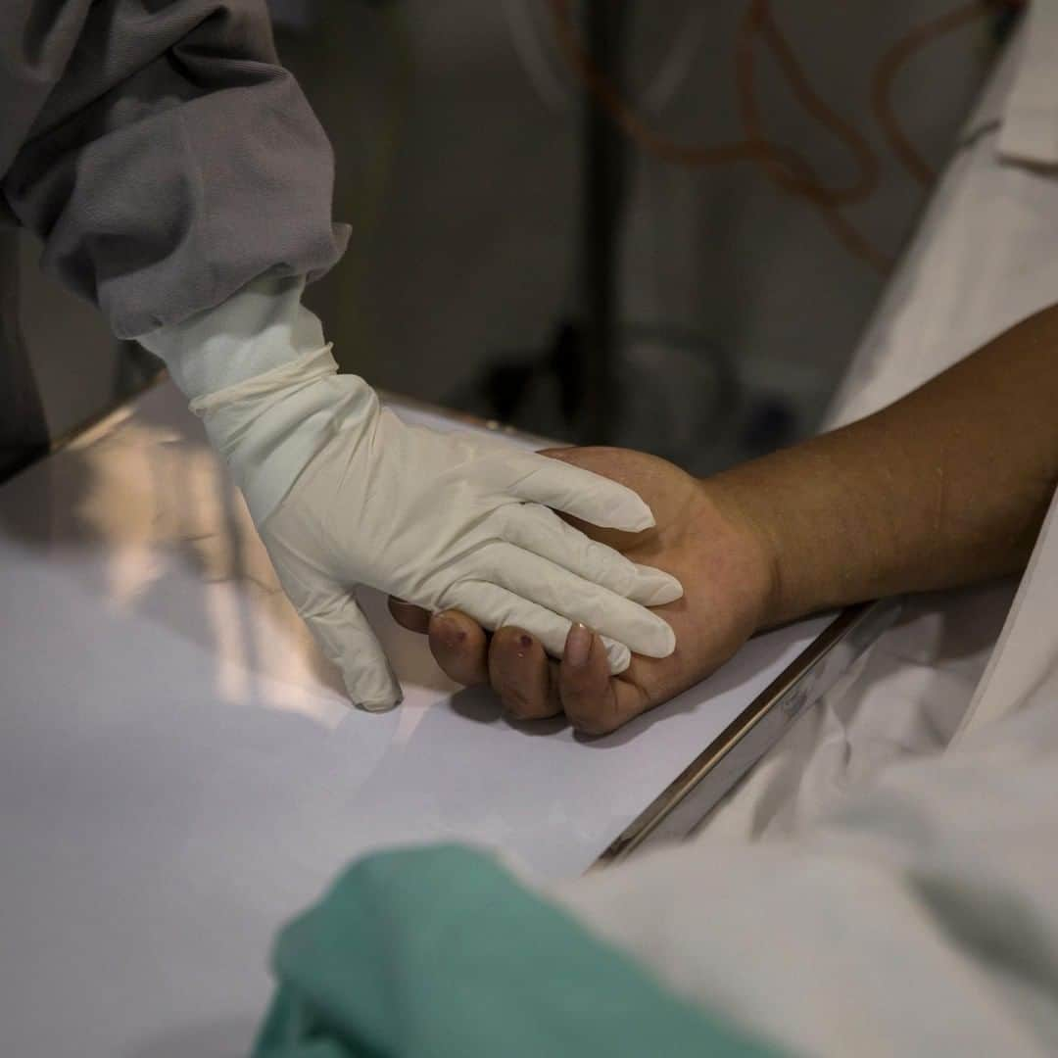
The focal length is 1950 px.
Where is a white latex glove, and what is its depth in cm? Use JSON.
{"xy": [402, 501], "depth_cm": 72.6}
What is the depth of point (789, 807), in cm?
72.4
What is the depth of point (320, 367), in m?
0.74
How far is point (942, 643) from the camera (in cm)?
80.0
